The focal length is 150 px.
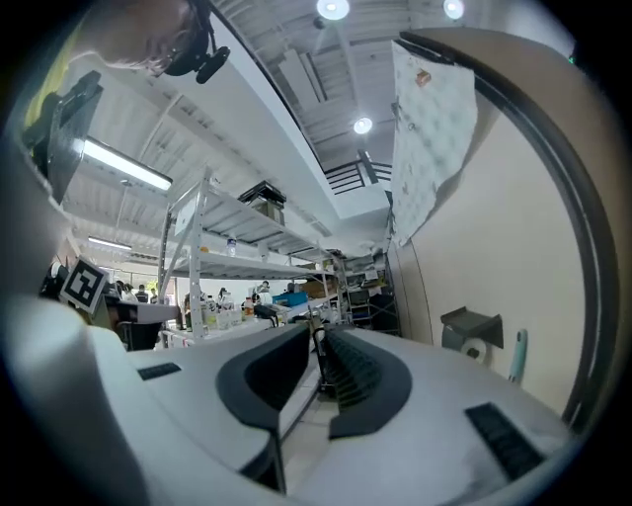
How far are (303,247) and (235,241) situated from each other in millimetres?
1294

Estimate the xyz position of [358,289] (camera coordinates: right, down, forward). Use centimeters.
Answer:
(101.1, 91.6, 343.4)

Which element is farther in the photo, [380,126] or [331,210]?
[380,126]

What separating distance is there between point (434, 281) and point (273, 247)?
184.9 centimetres

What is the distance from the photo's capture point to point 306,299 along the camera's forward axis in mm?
1973

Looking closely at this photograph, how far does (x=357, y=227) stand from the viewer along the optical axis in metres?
3.388

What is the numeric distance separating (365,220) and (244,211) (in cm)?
260.4

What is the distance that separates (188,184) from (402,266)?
3.056 meters

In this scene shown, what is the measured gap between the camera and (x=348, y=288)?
352.4cm

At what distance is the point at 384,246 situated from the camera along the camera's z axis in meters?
2.315

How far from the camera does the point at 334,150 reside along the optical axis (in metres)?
4.260

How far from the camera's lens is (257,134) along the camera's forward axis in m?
1.057

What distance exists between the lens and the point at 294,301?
1740mm

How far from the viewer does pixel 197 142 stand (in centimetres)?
111.7

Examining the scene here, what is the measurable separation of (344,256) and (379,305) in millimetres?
1419

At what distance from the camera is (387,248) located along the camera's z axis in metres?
2.196

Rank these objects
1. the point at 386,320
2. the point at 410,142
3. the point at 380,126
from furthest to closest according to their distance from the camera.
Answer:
the point at 380,126
the point at 386,320
the point at 410,142

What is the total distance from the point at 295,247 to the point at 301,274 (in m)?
0.489

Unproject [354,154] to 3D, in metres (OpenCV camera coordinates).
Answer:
(1.159, -2.978, 4.098)

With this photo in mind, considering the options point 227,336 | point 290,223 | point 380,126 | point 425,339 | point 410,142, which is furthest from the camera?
point 380,126

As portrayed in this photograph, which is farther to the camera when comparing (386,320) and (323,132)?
(323,132)

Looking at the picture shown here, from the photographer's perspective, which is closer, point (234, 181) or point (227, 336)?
point (227, 336)

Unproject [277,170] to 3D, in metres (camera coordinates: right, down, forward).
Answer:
(-0.430, -0.893, 1.520)
